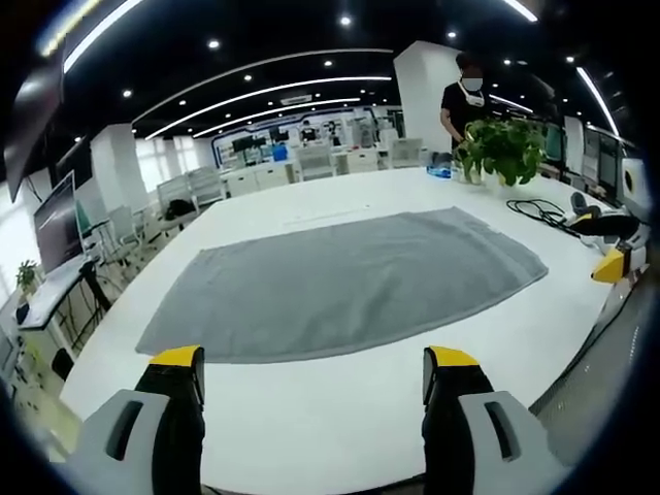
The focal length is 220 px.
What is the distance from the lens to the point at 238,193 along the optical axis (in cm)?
266.7

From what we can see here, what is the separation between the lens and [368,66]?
3.610 m

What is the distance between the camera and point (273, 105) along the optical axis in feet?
17.069

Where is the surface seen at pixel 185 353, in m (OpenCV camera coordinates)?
(-0.069, 0.051, 0.086)

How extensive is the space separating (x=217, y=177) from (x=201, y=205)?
422 mm

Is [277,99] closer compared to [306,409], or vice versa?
[306,409]

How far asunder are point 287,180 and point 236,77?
3080 millimetres

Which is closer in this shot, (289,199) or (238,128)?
(289,199)

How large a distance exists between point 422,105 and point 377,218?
3504mm

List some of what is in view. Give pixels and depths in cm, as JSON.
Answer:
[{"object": "flat grey rectangular cloth towel", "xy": [345, 281], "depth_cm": 32.9}, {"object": "white table", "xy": [309, 413], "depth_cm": 16.1}]

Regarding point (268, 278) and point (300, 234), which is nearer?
point (268, 278)

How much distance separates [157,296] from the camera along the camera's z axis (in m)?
0.361

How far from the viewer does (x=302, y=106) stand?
5.335 metres

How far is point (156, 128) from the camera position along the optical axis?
372.3 cm

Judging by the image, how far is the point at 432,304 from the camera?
9.92 inches

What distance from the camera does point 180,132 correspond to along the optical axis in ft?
15.641

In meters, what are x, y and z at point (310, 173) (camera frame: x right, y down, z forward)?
(-0.146, -0.996, 2.672)

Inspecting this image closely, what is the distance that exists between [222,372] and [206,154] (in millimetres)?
7486
